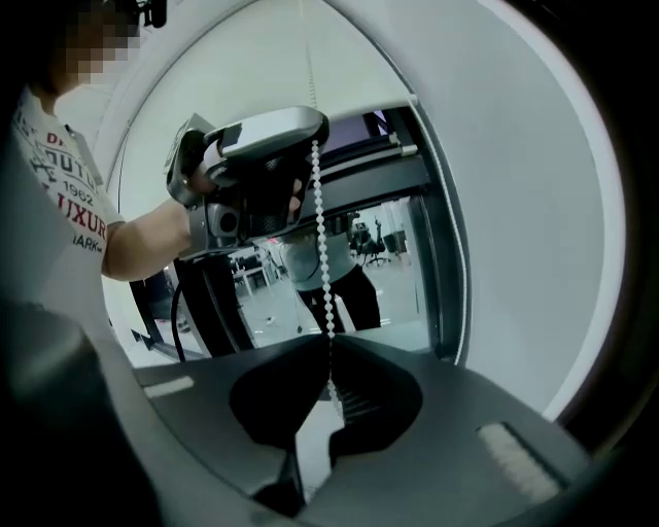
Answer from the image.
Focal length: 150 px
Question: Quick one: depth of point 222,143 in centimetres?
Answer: 8.8 centimetres.

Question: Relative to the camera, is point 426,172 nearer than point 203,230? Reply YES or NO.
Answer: NO.

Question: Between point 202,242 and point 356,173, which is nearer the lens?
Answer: Point 202,242.

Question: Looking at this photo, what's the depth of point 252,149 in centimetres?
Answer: 9.0 centimetres.

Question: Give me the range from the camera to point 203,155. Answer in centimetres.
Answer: 9.9 centimetres.

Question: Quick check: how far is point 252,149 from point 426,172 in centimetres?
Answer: 33.9 centimetres.

